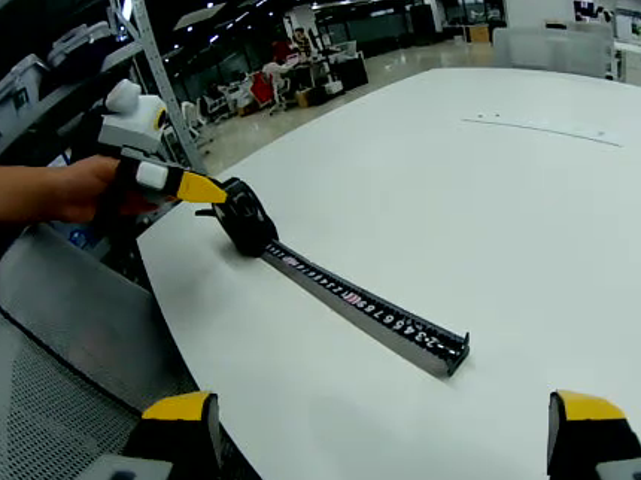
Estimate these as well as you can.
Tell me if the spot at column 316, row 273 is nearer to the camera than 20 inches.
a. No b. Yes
b. Yes

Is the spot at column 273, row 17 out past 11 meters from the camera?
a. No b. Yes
a. No

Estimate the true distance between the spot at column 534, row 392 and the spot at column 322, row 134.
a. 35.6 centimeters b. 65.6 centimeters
b. 65.6 centimeters

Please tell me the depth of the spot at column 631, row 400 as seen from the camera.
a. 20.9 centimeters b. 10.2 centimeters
b. 10.2 centimeters

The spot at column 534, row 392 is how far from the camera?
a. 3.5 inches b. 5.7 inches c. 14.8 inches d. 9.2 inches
b. 5.7 inches

